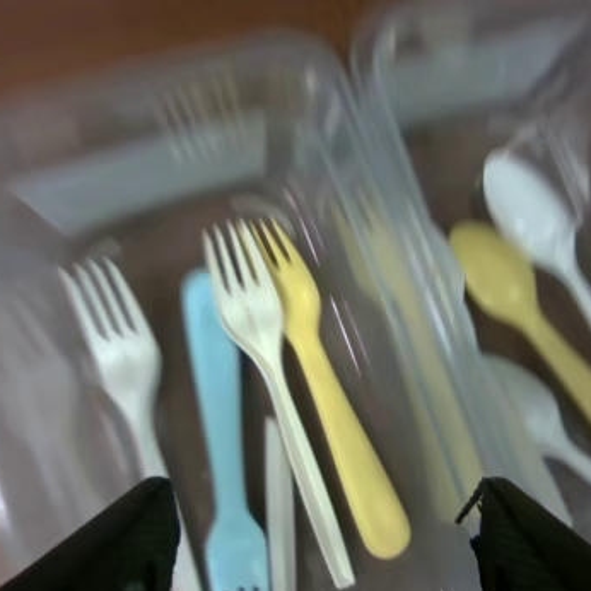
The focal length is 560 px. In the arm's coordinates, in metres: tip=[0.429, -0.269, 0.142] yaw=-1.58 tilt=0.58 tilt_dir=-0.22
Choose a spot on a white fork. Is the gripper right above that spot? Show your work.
White fork: at (120, 340)
Going straight down, the gripper lands at: (283, 423)
Offset right in the image ~ -0.071 m
Offset up in the image ~ 0.035 m
Image right, in the arm's axes = (cos(yaw), sin(yaw)) = (cos(-1.58), sin(-1.58)) = (-0.009, -1.000)
Image up, in the arm's axes = (-sin(yaw), cos(yaw)) = (1.000, -0.009)
Move = offset right * image right + offset up * image up = -0.071 * (-0.009, -1.000) + 0.035 * (1.000, -0.009) = (0.036, 0.071) m
Target = tip + move = (0.429, -0.269) + (0.036, 0.071) = (0.465, -0.198) m
Distance to move = sqrt(0.036**2 + 0.071**2) = 0.080 m
Lined up (within 0.02 m)? 0.080 >= 0.02, so no
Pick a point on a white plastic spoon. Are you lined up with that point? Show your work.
White plastic spoon: at (530, 395)
Going straight down, the gripper lands at: (283, 423)
Offset right in the image ~ 0.117 m
Offset up in the image ~ 0.013 m
Image right, in the arm's axes = (cos(yaw), sin(yaw)) = (cos(-1.58), sin(-1.58)) = (-0.009, -1.000)
Image up, in the arm's axes = (-sin(yaw), cos(yaw)) = (1.000, -0.009)
Move = offset right * image right + offset up * image up = 0.117 * (-0.009, -1.000) + 0.013 * (1.000, -0.009) = (0.012, -0.117) m
Target = tip + move = (0.429, -0.269) + (0.012, -0.117) = (0.441, -0.386) m
Distance to move = sqrt(0.012**2 + (-0.117)**2) = 0.118 m
Lined up (within 0.02 m)? 0.118 >= 0.02, so no
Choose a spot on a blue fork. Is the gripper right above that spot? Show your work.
Blue fork: at (238, 573)
Going straight down, the gripper lands at: (283, 423)
Offset right in the image ~ -0.018 m
Offset up in the image ~ -0.063 m
Image right, in the arm's axes = (cos(yaw), sin(yaw)) = (cos(-1.58), sin(-1.58)) = (-0.009, -1.000)
Image up, in the arm's axes = (-sin(yaw), cos(yaw)) = (1.000, -0.009)
Move = offset right * image right + offset up * image up = -0.018 * (-0.009, -1.000) + (-0.063) * (1.000, -0.009) = (-0.063, 0.019) m
Target = tip + move = (0.429, -0.269) + (-0.063, 0.019) = (0.366, -0.250) m
Distance to move = sqrt((-0.063)**2 + 0.019**2) = 0.066 m
Lined up (within 0.02 m)? 0.066 >= 0.02, so no
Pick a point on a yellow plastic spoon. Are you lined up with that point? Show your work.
Yellow plastic spoon: at (496, 265)
Going straight down, the gripper lands at: (283, 423)
Offset right in the image ~ 0.096 m
Offset up in the image ~ 0.073 m
Image right, in the arm's axes = (cos(yaw), sin(yaw)) = (cos(-1.58), sin(-1.58)) = (-0.009, -1.000)
Image up, in the arm's axes = (-sin(yaw), cos(yaw)) = (1.000, -0.009)
Move = offset right * image right + offset up * image up = 0.096 * (-0.009, -1.000) + 0.073 * (1.000, -0.009) = (0.072, -0.097) m
Target = tip + move = (0.429, -0.269) + (0.072, -0.097) = (0.501, -0.366) m
Distance to move = sqrt(0.072**2 + (-0.097)**2) = 0.121 m
Lined up (within 0.02 m)? 0.121 >= 0.02, so no
